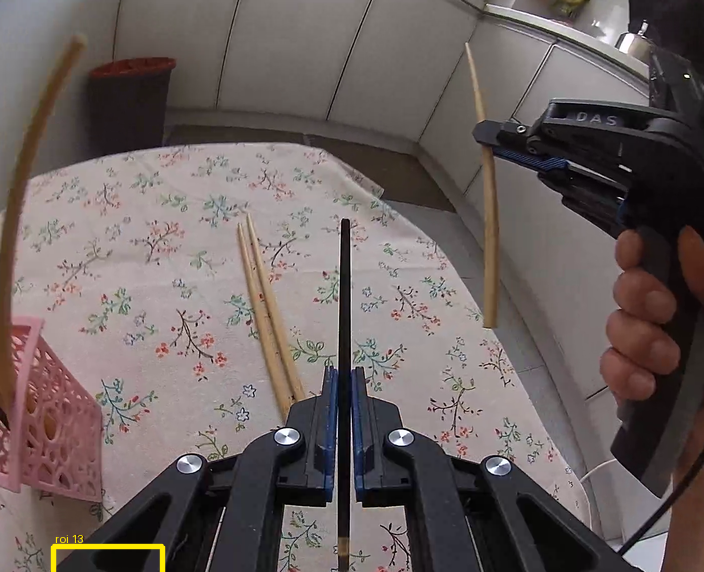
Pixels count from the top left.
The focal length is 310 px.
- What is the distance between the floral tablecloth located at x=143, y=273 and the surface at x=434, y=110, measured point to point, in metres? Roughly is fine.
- 1.22 m.
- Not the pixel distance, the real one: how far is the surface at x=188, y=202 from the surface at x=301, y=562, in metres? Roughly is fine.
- 0.34 m.
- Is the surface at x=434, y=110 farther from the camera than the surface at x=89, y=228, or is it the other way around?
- The surface at x=434, y=110.
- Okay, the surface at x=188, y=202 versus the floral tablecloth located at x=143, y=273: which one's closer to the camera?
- The floral tablecloth located at x=143, y=273.
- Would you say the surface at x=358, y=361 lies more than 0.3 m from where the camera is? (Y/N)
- N.
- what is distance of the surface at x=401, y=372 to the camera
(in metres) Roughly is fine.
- 0.25 m.
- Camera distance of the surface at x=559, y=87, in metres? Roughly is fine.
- 0.57 m.
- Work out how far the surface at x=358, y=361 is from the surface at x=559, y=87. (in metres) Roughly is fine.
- 0.89 m.
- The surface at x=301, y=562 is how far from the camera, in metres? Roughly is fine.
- 0.13 m.
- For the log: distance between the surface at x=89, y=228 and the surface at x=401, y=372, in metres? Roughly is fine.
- 0.34 m.
